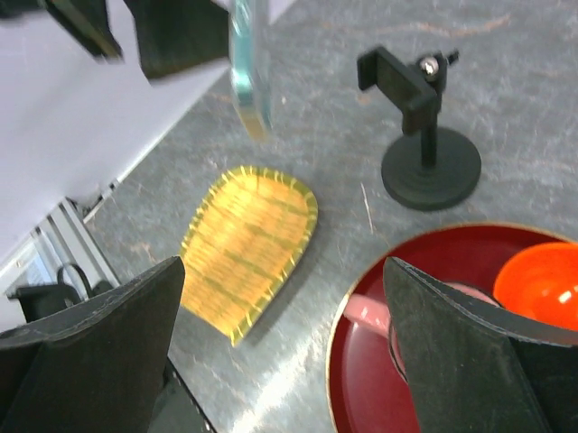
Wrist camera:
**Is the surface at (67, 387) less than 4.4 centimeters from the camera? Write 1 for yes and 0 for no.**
0

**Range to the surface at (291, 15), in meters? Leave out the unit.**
0.630

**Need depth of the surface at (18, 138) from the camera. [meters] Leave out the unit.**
0.542

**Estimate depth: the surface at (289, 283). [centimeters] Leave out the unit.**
43.5

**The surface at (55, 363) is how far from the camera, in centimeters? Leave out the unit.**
6.8

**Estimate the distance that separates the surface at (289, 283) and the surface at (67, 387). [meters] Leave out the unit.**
0.370

